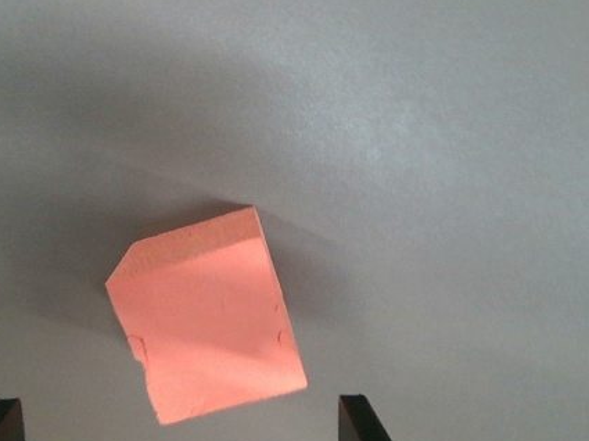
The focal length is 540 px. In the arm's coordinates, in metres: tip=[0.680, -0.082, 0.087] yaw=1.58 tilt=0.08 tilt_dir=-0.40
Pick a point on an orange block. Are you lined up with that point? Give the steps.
Orange block: pixel (194, 293)
Spot straight below the gripper: (191, 357)
Gap right in the image ~ 0.001 m
Gap up in the image ~ 0.025 m
Image right, in the arm's axes = (cos(yaw), sin(yaw)) = (cos(1.58), sin(1.58)) = (-0.009, 1.000)
Image up, in the arm's axes = (-sin(yaw), cos(yaw)) = (-1.000, -0.009)
Move = gap right * image right + gap up * image up = 0.001 * (-0.009, 1.000) + 0.025 * (-1.000, -0.009) = (-0.025, 0.001) m
Target = tip + move = (0.680, -0.082) + (-0.025, 0.001) = (0.655, -0.081) m
Distance to move = sqrt((-0.025)**2 + 0.001**2) = 0.025 m
Lined up (within 0.02 m)? 0.025 >= 0.02, so no
